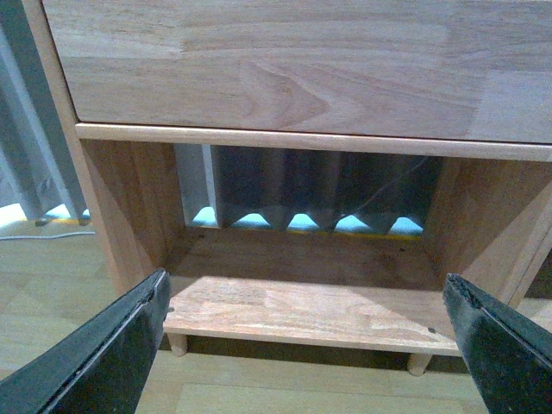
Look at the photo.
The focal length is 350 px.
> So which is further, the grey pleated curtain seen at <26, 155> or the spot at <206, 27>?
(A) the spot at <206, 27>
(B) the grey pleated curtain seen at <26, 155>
(B) the grey pleated curtain seen at <26, 155>
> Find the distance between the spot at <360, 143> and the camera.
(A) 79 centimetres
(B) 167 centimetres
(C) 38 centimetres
(C) 38 centimetres
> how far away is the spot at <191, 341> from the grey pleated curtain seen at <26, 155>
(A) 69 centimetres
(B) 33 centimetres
(A) 69 centimetres
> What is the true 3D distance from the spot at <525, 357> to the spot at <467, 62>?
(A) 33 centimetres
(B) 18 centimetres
(A) 33 centimetres
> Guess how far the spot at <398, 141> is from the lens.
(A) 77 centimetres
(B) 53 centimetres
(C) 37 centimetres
(C) 37 centimetres
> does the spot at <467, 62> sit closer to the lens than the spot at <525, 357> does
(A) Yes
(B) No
(B) No
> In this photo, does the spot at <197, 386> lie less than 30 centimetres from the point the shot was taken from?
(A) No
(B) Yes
(A) No
